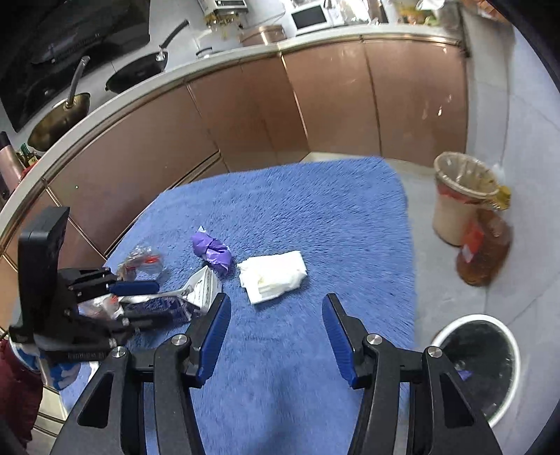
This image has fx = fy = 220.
### Estimate where the purple wrapper is relative to the camera in 3D, returning x, y, z in cm with axes x right, y down, z forward.
(-7.7, 1.0, 24.7)

### Estimate where the tissue is relative to the camera in 3D, returning x, y, z in cm with axes x right, y down, z forward.
(-0.3, 3.3, 20.8)

